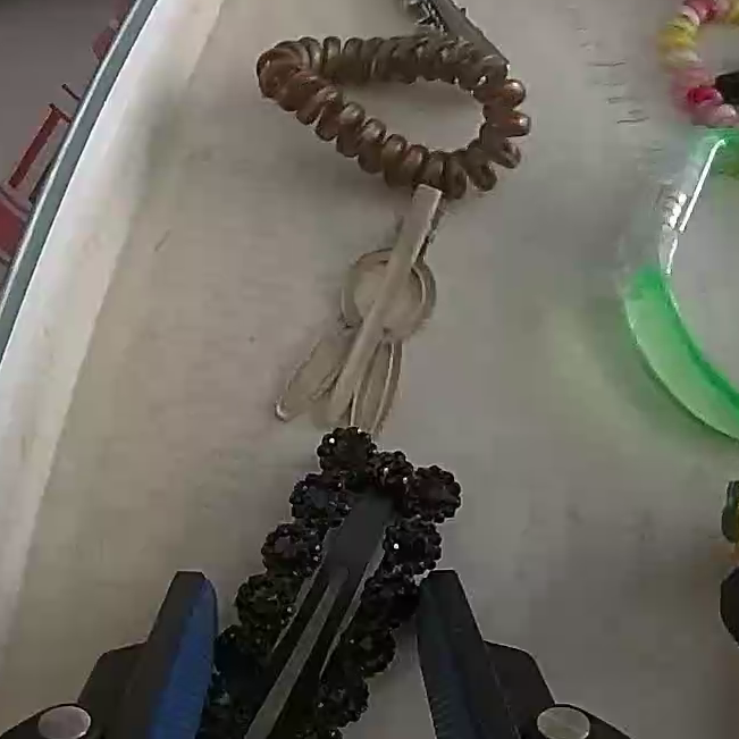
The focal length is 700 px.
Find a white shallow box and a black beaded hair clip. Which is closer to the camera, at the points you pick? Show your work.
White shallow box: pixel (118, 452), depth ≈ 13.8 cm
Black beaded hair clip: pixel (313, 627), depth ≈ 11.7 cm
Compare the depths: 11.7 < 13.8
Closer: black beaded hair clip
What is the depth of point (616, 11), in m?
0.16
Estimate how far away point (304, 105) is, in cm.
13.7
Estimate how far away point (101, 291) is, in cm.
14.4
